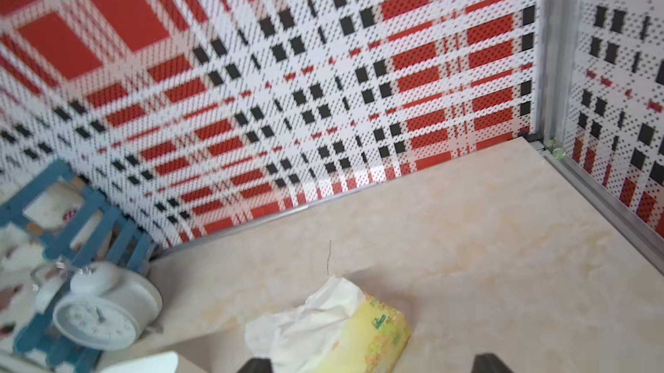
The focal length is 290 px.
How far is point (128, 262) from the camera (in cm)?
56.6
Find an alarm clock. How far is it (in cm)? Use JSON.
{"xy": [112, 301], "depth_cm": 39.2}
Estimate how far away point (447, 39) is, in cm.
44.1
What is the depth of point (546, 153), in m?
0.494
